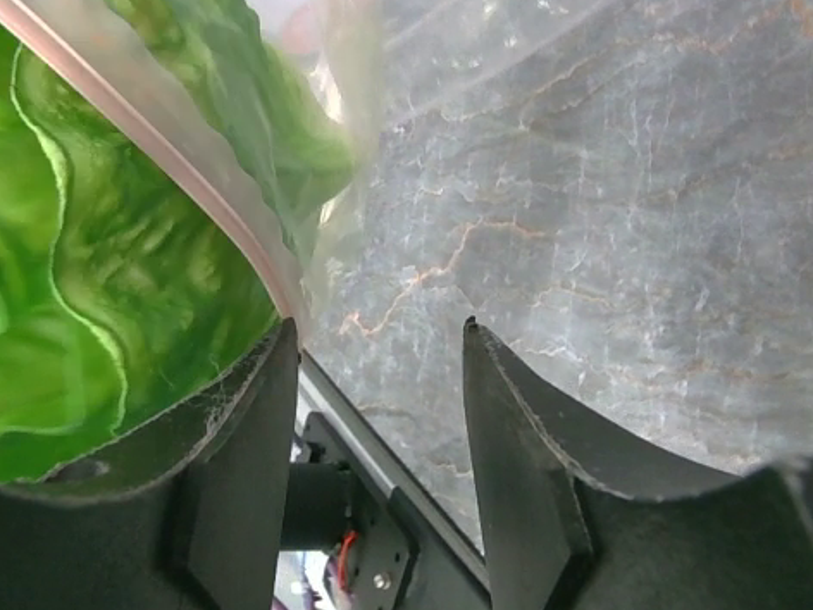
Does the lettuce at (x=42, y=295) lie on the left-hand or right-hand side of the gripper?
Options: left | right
left
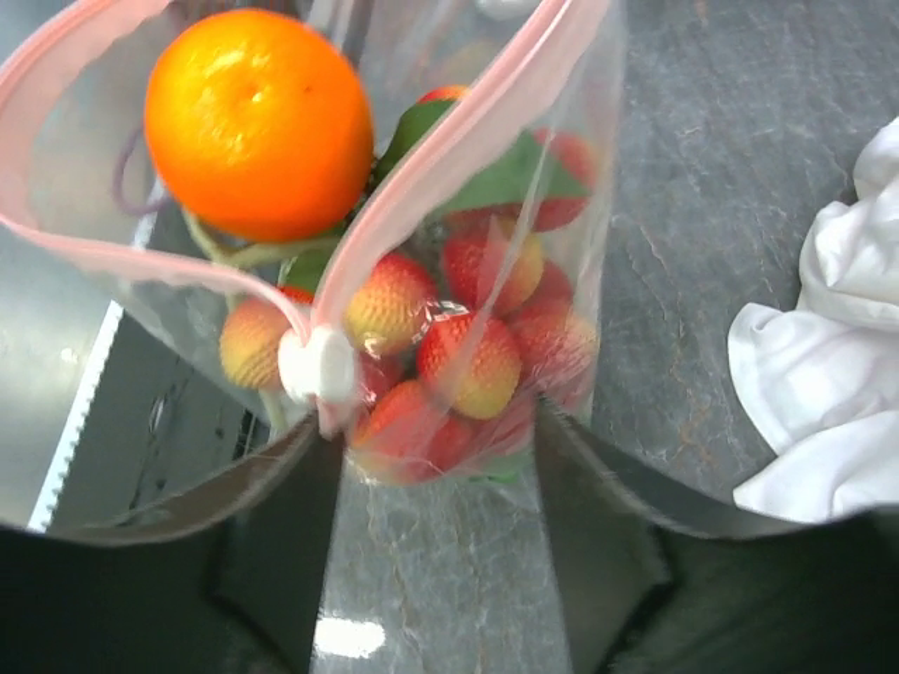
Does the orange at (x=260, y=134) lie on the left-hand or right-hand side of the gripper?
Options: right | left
left
